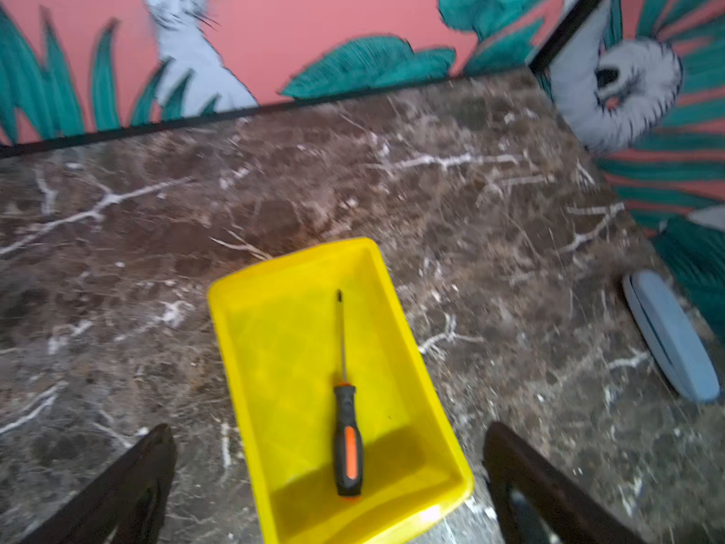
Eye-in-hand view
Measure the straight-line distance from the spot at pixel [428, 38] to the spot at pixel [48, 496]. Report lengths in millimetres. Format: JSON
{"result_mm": 701}

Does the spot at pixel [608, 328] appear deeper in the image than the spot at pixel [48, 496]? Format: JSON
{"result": true}

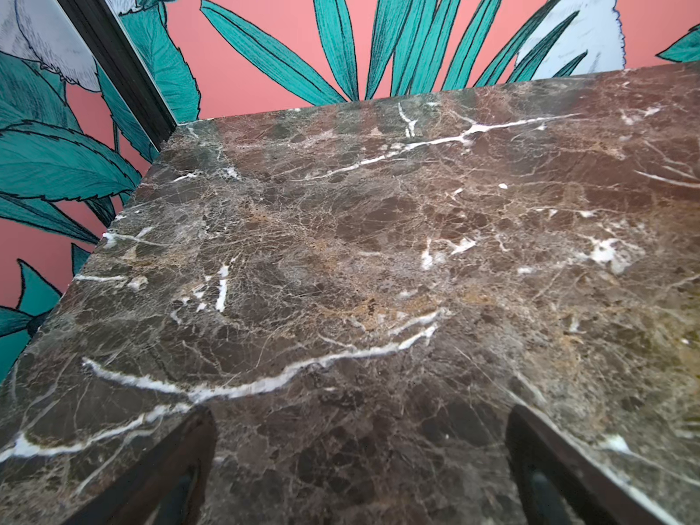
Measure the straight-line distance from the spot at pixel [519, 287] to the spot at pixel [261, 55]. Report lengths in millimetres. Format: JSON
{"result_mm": 368}

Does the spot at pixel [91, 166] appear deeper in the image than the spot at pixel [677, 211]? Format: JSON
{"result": true}

